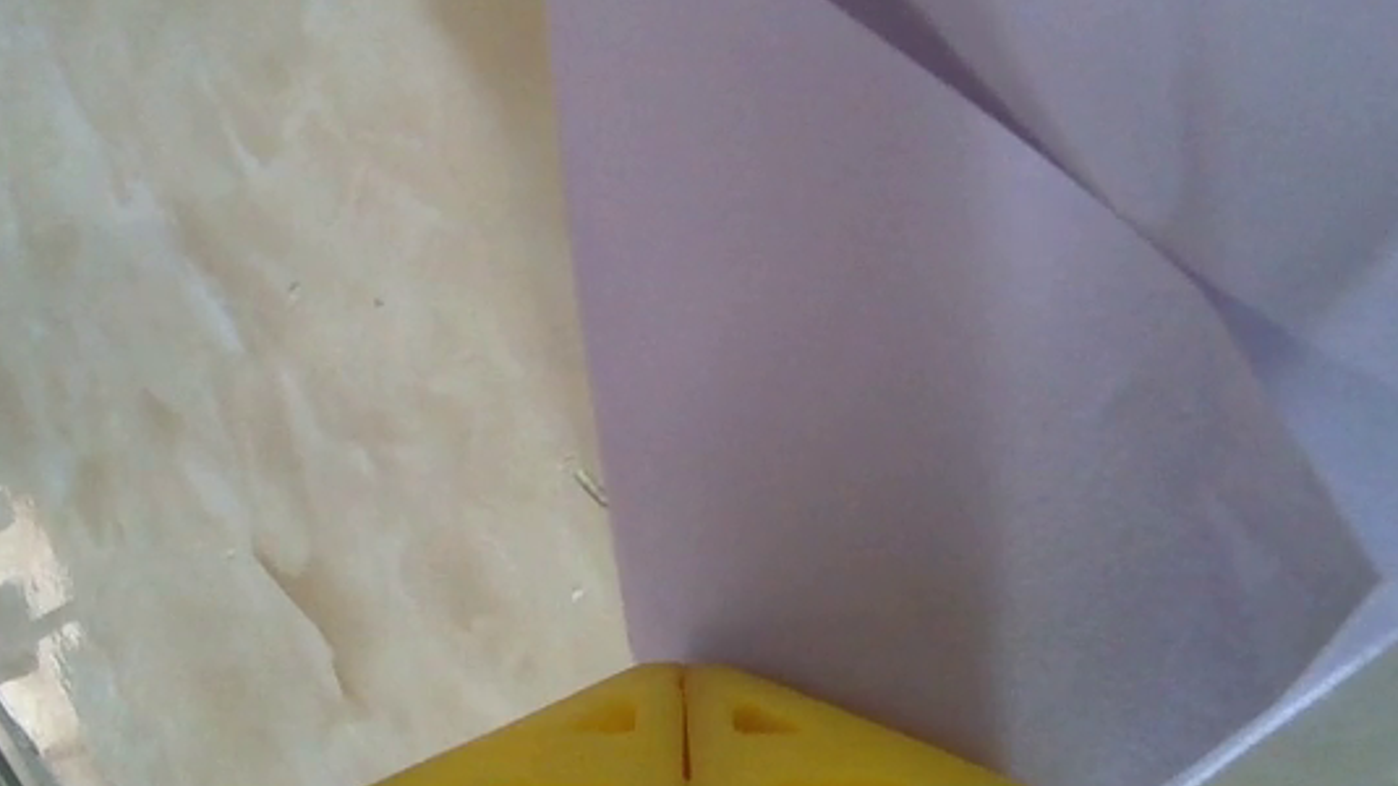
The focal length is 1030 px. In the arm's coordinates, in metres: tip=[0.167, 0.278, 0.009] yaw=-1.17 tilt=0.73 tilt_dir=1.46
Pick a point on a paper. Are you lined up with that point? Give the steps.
Paper: at (1033, 77)
Spot straight below the gripper: (700, 712)
Offset right in the picture ≈ 0.029 m
Offset up in the picture ≈ 0.055 m
Picture right, in the arm's axes = (cos(yaw), sin(yaw)) = (cos(-1.17), sin(-1.17)) = (0.390, -0.921)
Picture up, in the arm's axes = (-sin(yaw), cos(yaw)) = (0.921, 0.390)
Move = offset right × picture right + offset up × picture up = 0.029 × (0.390, -0.921) + 0.055 × (0.921, 0.390) = (0.062, -0.005) m
Goal = tip + move = (0.167, 0.278) + (0.062, -0.005) = (0.229, 0.273) m
Distance to move = √(0.062² + (-0.005)²) = 0.062 m
Lined up (within 0.02 m)? 0.062 ≥ 0.02, so no
